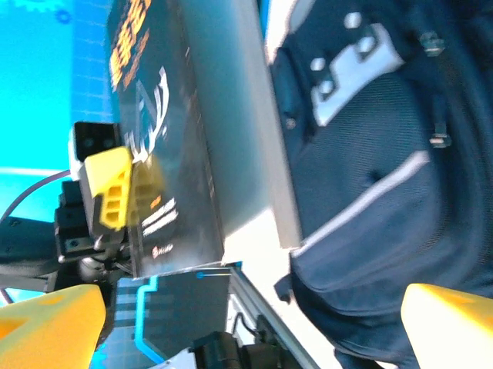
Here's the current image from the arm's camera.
To point straight at the backpack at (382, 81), the robot's hand shifts in its camera picture up.
The arm's lateral step to align the jaws with the backpack is 11 centimeters right.
The depth at the backpack is 26 centimeters.
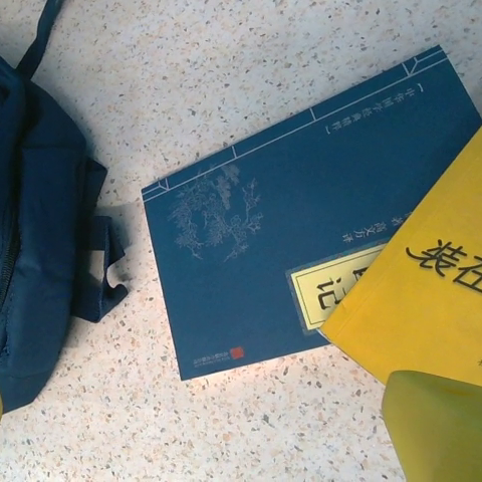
To point straight at the backpack strap at (32, 59), the robot's hand shifts in its camera picture up.
The arm's lateral step to align the jaws with the dark blue book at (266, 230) is 4 centimeters right.
The depth at the dark blue book is 22 centimeters.
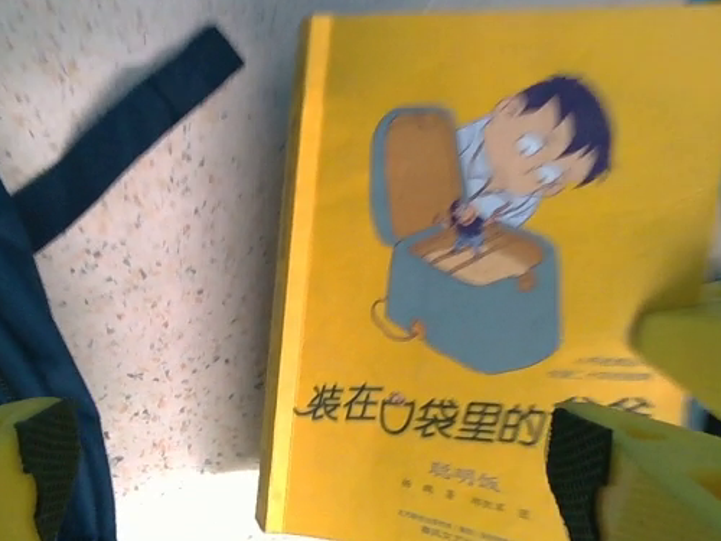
The arm's lateral step to align the jaws with the dark strap at (64, 191) is 10 centimeters left.
The depth at the book at (503, 179) is 20 centimeters.
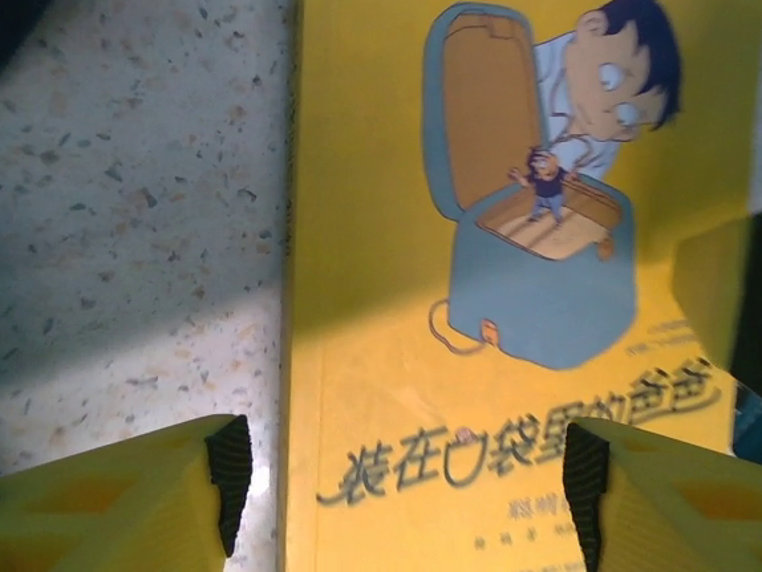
The arm's lateral step to align the jaws with the book at (525, 108) is 3 centimeters right.
The depth at the book at (525, 108) is 14 centimeters.
